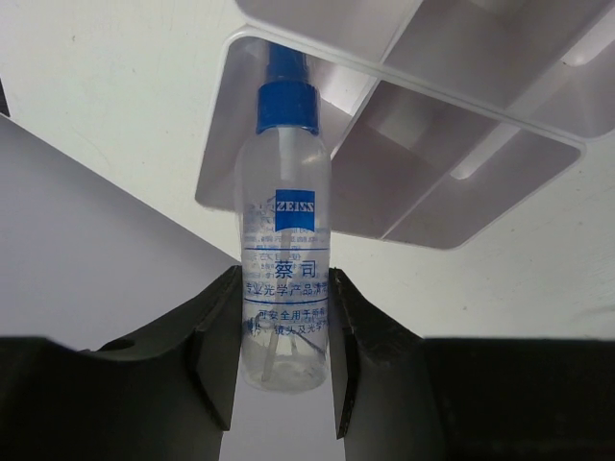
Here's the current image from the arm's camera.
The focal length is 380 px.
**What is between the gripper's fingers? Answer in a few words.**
A clear bottle with a blue top

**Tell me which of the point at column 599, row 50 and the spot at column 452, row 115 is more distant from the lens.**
the spot at column 452, row 115

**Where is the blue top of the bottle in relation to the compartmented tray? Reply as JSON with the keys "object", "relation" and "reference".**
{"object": "blue top of the bottle", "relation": "in or over", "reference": "a compartment of the tray"}

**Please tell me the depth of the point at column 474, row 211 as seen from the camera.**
0.232 metres

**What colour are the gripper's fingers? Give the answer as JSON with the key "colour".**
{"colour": "black"}

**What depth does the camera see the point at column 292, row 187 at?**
0.123 metres

